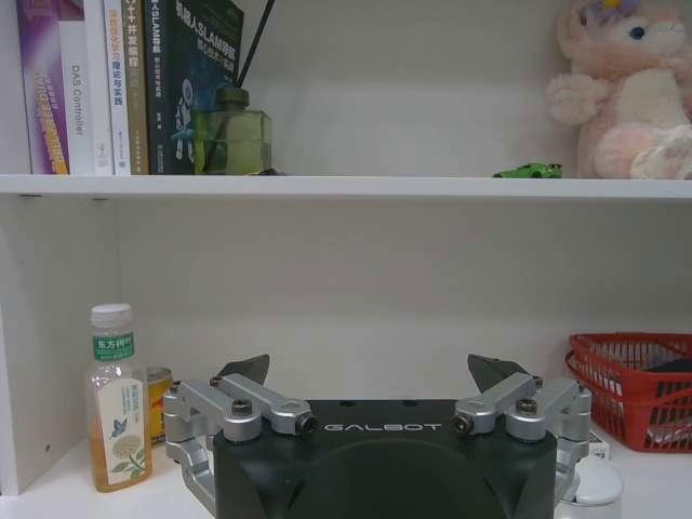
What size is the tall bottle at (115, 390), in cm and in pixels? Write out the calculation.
Real size ≈ 20.7 cm
Edges: (110, 305), (122, 488)
Apparent size = √((122 - 110)² + (488 - 305)²) = 183 px
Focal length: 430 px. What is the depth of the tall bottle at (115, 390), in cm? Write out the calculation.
Distance = focal length × real size / apparent size = 430 × 20.7 / 183 = 48.6 cm
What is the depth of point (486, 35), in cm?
64.3
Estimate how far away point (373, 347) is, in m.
0.699
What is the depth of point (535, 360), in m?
0.709
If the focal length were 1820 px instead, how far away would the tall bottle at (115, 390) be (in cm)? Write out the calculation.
Distance = focal length × real size / apparent size = 1820 × 20.7 / 183 = 205.9 cm
